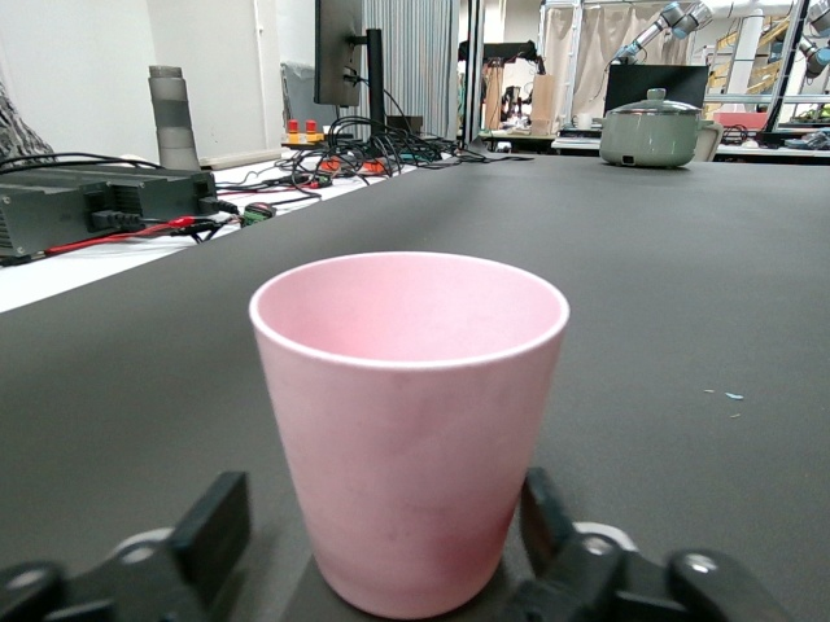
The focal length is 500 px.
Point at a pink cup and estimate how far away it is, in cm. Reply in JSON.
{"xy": [405, 463], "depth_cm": 10.1}
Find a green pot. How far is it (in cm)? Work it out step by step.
Position in the image: (650, 132)
Edge pixels: (603, 124), (697, 130)
Size in pixels = sqrt((697 - 603)^2 + (130 - 124)^2) = 94 px
Real size: about 23.2 cm
Depth = focal length * real size / size in pixels = 500 * 23.2 / 94 = 123.4 cm
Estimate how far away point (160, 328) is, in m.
0.31
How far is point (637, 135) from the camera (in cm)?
128.1
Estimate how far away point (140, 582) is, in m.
0.10
